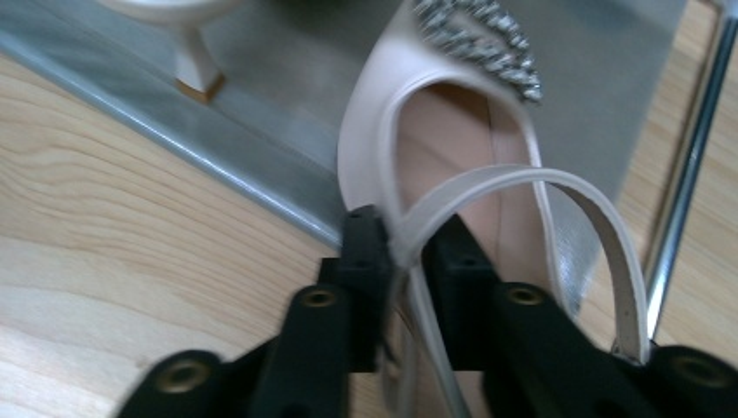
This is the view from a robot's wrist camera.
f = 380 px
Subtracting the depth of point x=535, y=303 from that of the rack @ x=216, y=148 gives 9.8cm.
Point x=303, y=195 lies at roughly 16.5cm from the camera.
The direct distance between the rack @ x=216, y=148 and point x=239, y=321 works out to 7.3cm.
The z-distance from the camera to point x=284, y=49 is 18.4cm.
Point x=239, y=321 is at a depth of 14.7cm.
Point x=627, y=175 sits 19.8cm from the camera.
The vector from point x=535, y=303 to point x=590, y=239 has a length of 14.1cm.
